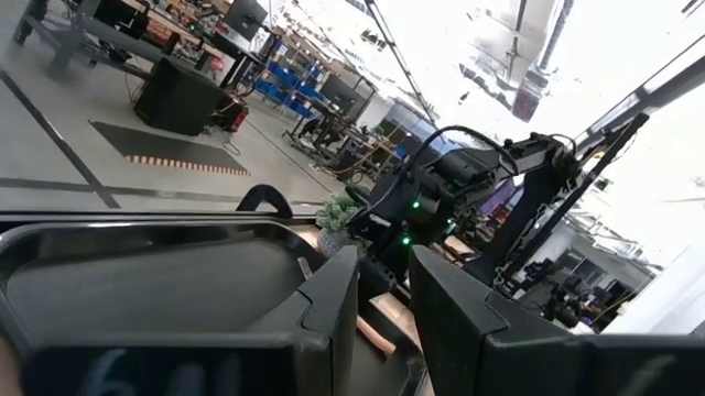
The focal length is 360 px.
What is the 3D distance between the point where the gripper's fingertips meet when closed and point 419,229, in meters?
0.381

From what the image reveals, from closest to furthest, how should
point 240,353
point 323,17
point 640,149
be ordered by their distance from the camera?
1. point 240,353
2. point 640,149
3. point 323,17

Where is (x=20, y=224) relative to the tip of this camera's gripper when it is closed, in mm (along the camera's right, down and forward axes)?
(-294, 1, 189)

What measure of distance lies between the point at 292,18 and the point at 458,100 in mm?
2688

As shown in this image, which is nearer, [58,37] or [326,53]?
[58,37]

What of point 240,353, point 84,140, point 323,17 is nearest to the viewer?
point 240,353

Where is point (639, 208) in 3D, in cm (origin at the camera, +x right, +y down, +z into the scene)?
(315.9, 8.5, 391.9)

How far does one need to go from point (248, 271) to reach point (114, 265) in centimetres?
16.7

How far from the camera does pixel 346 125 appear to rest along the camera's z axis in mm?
5312

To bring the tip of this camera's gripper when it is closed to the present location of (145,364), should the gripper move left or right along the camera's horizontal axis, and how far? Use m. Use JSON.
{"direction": "left", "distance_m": 0.031}

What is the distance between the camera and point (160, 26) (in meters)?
3.331

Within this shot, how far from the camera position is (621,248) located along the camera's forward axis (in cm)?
397.2

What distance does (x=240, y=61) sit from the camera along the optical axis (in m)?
4.462

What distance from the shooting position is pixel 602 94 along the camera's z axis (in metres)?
3.268

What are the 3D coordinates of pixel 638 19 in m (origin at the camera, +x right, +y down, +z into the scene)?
(1.936, -1.243, 2.412)

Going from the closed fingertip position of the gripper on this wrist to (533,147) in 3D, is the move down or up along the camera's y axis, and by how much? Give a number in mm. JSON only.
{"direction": "up", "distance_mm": 100}

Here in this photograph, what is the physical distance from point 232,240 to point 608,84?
12.063ft

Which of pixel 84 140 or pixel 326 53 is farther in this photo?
pixel 326 53

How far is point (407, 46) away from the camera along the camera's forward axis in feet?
15.971

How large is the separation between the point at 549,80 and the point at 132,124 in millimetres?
3945

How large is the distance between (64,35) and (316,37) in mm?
3140

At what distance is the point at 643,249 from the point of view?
3.914 m

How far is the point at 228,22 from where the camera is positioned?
3847 millimetres

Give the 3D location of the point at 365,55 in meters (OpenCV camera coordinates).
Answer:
(0.142, -2.065, 5.053)

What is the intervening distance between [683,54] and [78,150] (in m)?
3.418

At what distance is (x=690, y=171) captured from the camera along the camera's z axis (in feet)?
11.302

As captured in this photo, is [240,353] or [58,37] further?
[58,37]
